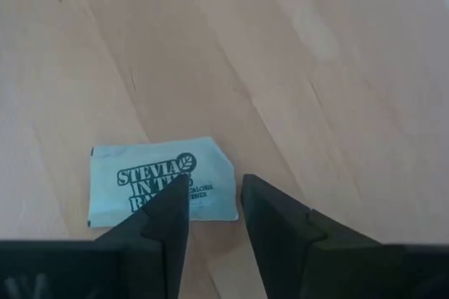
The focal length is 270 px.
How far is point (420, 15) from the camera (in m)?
0.110
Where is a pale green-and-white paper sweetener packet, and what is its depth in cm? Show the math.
Position in the image: (134, 169)
Edges: (90, 185), (233, 178)
Size in the image = √((233 − 90)² + (185 − 178)²) = 143 px
Physical size ≈ 5.7 cm
Distance = focal length × physical size / size in the image = 270 × 5.7 / 143 = 10.8 cm
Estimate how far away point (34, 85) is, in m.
0.122
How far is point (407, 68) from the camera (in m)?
0.106
